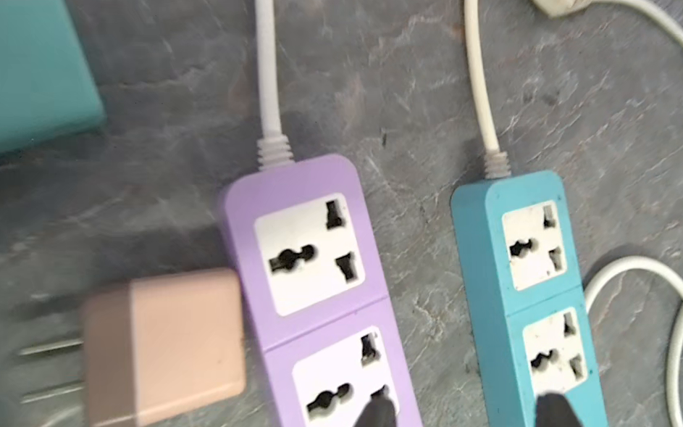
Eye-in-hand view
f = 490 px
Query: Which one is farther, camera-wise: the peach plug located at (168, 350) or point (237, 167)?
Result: point (237, 167)
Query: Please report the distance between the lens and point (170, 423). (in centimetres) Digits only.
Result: 20.5
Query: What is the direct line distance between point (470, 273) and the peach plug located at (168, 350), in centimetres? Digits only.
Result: 12.6
